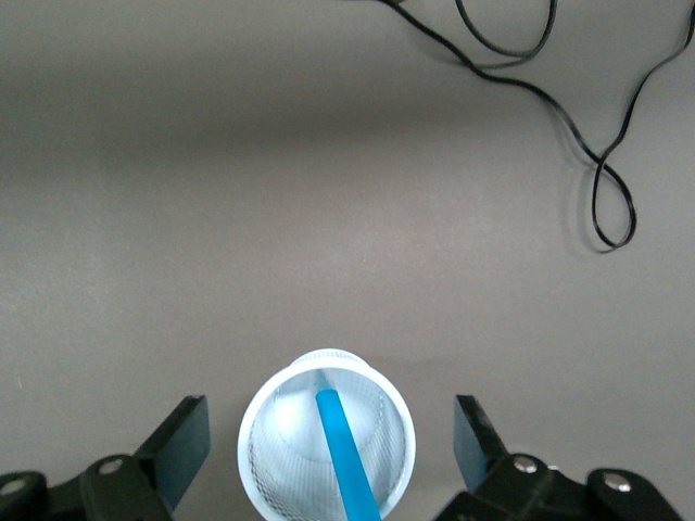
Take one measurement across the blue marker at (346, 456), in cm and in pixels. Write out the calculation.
Real size ≈ 1.4 cm
Edge pixels: (333, 461), (358, 453)
Size in the image = √((358 − 333)² + (461 − 453)²) = 26 px
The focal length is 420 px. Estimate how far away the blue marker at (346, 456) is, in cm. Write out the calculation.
Depth = focal length × real size / size in the image = 420 × 1.4 / 26 = 22.6 cm
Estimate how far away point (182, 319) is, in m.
0.306
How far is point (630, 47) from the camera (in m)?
0.371
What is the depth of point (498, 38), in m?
0.362
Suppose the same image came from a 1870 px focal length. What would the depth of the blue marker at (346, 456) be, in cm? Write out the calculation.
Depth = focal length × real size / size in the image = 1870 × 1.4 / 26 = 100.7 cm
